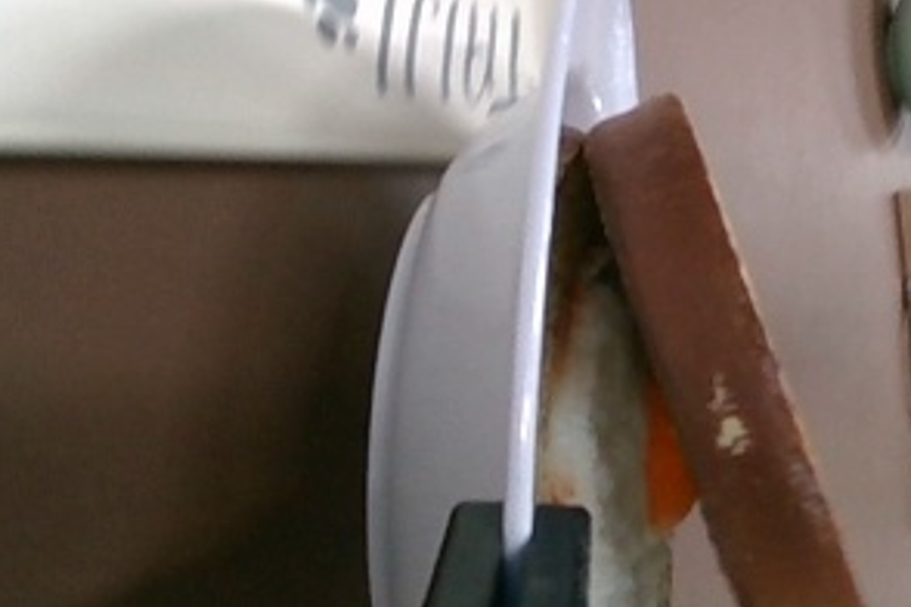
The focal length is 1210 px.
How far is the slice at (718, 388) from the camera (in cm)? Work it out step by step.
True span ≈ 1.6 cm
Opposite edges: (671, 405), (776, 368)
Span in pixels = √((776 − 671)² + (405 − 368)²) = 111 px
Depth = focal length × true span / span in pixels = 1210 × 1.6 / 111 = 17.4 cm
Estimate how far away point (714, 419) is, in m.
0.17
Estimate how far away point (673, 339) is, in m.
0.18
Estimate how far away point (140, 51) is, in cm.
22.7
